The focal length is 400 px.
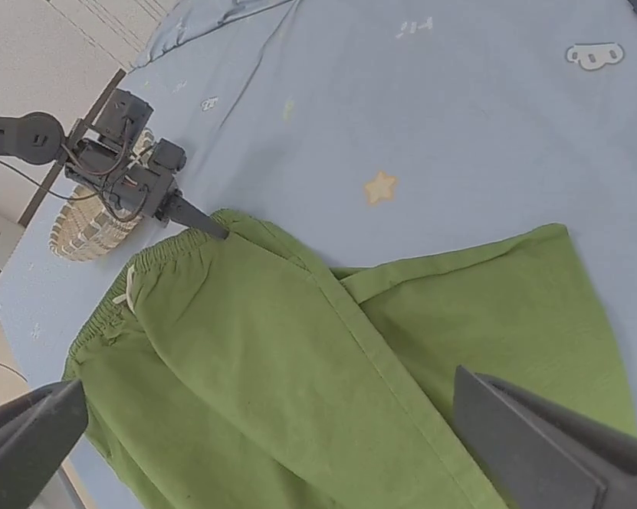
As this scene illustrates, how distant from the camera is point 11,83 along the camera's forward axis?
2.141m

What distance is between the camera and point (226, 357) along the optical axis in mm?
337

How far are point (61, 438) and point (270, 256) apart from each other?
297 mm

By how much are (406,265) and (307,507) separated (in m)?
0.188

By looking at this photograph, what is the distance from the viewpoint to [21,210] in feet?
9.090

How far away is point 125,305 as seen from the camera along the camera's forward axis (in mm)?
455

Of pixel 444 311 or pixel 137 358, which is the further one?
pixel 137 358

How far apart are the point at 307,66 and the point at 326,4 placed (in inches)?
6.84

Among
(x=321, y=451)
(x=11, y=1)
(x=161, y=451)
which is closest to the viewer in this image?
(x=321, y=451)

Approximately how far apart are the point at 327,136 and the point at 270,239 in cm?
15.0

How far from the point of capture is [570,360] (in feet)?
0.720

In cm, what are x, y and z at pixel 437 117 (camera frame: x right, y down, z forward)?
(11.9, -13.0, 37.1)

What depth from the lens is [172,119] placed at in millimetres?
748

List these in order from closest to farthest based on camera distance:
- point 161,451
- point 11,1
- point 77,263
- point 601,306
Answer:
point 601,306
point 161,451
point 77,263
point 11,1

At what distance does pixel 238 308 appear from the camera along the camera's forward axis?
1.193ft

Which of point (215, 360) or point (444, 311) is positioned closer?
point (444, 311)

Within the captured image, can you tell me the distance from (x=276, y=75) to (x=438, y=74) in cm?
29.4

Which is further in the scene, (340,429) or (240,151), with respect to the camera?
(240,151)

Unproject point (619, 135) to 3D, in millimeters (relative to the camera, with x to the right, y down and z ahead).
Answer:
(234, -80, 260)

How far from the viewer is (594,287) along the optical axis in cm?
23.6

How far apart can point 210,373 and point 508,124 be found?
0.334 meters

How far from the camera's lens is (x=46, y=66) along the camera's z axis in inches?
87.89

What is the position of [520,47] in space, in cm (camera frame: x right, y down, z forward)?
(20.9, -19.7, 34.4)
